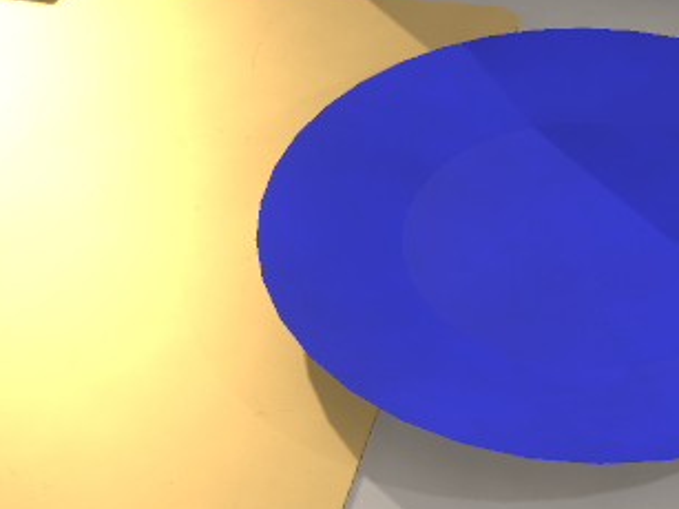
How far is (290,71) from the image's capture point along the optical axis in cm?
58.3

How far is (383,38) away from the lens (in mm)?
598

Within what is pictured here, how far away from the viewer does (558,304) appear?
1.478 feet

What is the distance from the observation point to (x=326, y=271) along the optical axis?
0.463 metres

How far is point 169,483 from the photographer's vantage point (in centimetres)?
41.3

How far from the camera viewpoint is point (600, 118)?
1.739 feet

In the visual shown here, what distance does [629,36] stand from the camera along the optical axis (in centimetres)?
55.2
